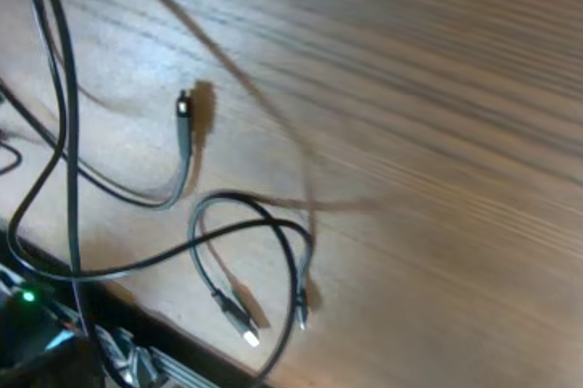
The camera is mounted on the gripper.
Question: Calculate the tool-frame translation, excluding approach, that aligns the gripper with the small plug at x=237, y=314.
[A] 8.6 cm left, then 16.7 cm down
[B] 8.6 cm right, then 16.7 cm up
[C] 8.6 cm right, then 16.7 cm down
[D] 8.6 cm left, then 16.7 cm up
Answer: A

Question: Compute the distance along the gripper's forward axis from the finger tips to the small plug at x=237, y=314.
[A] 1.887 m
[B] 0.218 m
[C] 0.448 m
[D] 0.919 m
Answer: B

